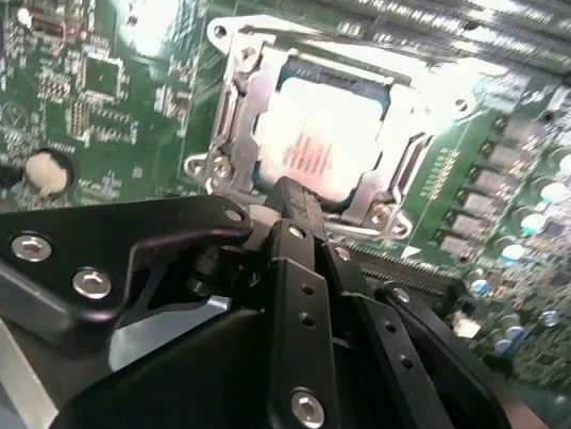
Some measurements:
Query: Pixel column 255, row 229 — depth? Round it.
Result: 5 inches
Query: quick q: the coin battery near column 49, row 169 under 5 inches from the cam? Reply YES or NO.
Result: NO
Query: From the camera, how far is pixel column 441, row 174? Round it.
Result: 7 inches
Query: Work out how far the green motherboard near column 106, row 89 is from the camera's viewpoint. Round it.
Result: 7 inches
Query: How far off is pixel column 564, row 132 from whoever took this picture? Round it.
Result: 6 inches
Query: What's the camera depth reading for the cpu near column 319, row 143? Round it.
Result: 7 inches
